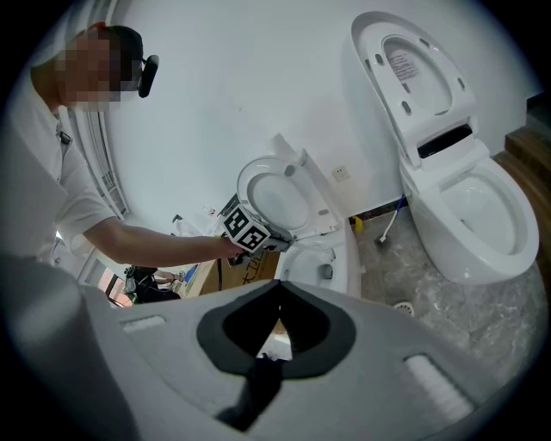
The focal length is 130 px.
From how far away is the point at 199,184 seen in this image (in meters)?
1.002

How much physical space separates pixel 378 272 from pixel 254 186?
801mm

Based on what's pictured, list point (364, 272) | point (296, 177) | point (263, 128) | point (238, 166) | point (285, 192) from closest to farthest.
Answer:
point (296, 177), point (285, 192), point (263, 128), point (364, 272), point (238, 166)

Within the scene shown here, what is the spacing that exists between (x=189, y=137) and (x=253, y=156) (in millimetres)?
481

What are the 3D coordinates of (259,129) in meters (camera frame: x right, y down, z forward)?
(-0.096, -0.454, 0.600)

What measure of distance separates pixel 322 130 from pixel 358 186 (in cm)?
38.6

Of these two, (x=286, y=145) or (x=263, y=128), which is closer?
(x=286, y=145)

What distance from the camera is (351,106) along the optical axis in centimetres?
42.0

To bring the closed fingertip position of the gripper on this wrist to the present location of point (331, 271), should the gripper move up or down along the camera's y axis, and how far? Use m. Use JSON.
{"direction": "down", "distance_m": 0.243}

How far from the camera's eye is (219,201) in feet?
3.600

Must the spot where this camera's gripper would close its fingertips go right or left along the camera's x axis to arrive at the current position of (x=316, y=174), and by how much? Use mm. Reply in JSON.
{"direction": "right", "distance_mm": 148}

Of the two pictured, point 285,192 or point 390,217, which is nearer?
point 285,192

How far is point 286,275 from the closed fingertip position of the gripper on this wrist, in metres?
0.585

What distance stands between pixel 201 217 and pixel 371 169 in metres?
1.603

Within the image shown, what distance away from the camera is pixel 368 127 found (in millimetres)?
458

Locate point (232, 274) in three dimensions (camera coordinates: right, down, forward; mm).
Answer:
(-244, 310, 650)

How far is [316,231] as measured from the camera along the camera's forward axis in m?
0.564

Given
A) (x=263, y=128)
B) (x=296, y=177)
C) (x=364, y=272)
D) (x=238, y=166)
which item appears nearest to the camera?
(x=296, y=177)

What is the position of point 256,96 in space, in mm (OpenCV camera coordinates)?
(-98, -569, 477)

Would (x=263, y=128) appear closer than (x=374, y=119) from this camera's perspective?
No

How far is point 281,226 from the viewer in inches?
24.60

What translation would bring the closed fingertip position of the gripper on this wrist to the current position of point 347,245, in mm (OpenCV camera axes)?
(281, 58, 367)

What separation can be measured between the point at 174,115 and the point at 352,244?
1318 mm

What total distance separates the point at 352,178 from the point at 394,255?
50.9cm

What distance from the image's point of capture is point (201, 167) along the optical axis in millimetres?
860

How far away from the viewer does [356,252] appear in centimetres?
67.5

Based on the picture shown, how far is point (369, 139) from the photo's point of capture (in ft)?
1.626
